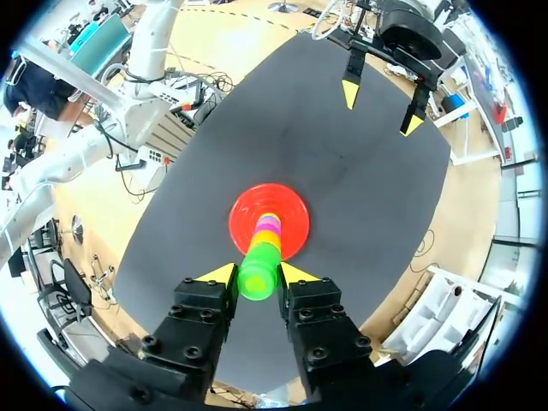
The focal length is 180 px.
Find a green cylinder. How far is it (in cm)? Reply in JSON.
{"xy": [258, 273], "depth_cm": 11.4}
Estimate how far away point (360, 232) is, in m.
0.375
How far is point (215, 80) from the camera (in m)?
1.158
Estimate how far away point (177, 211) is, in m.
0.414
